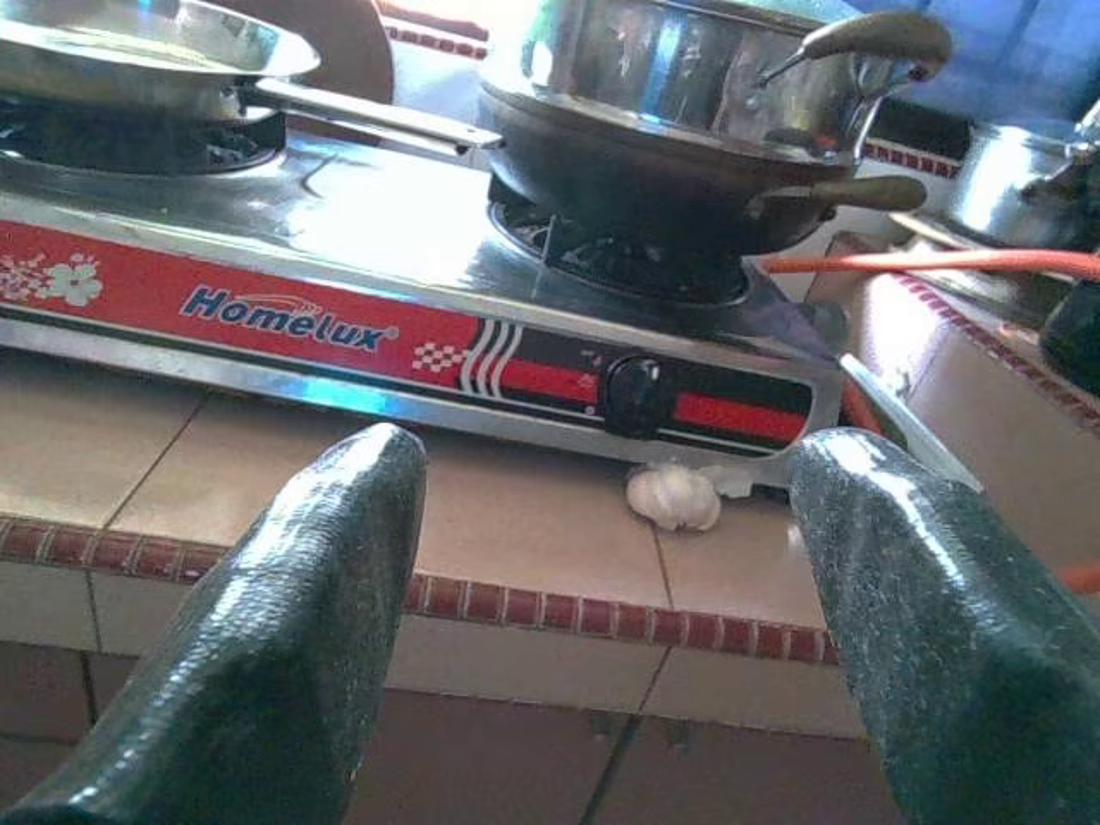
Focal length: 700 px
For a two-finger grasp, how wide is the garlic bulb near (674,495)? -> 0.054 m
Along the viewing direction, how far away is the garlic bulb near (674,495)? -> I'd estimate 0.399 m.
